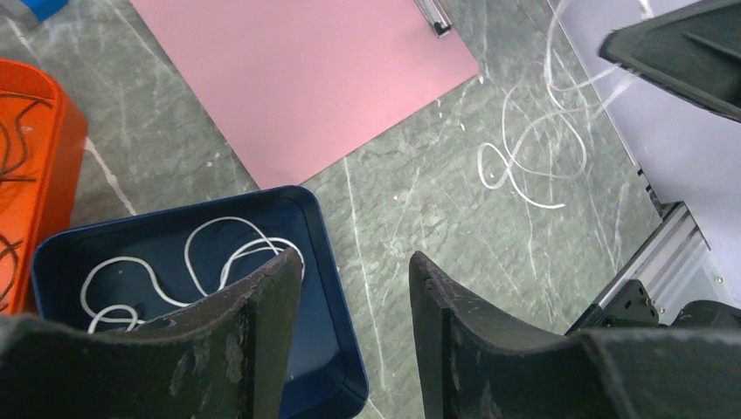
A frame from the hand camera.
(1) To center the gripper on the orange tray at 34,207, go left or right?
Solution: left
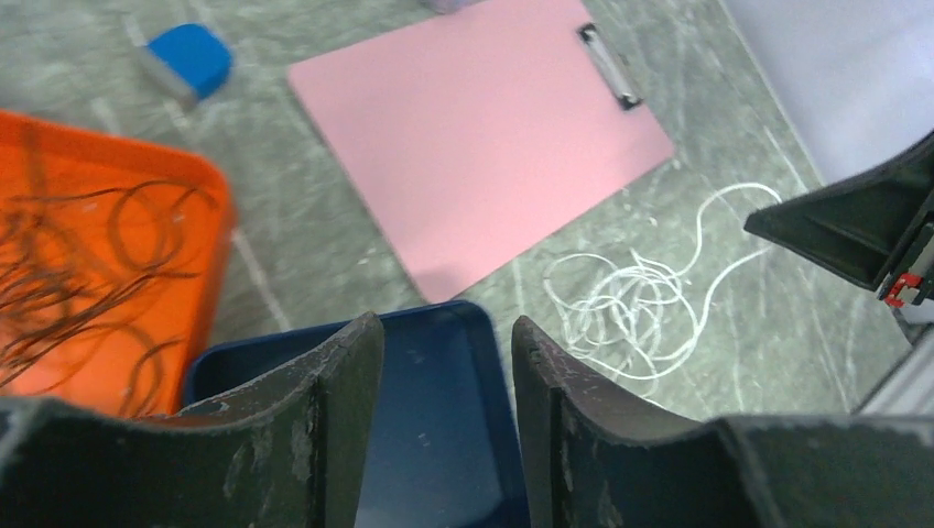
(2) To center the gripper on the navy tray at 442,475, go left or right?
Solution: left
